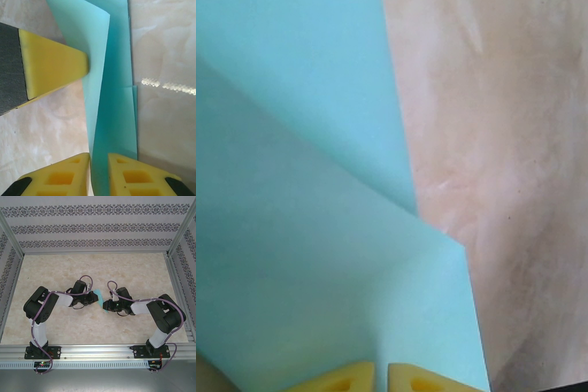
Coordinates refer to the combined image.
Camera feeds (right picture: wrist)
The lateral offset of the paper at 248,169 from the gripper fingertips is 0.8 inches to the left.
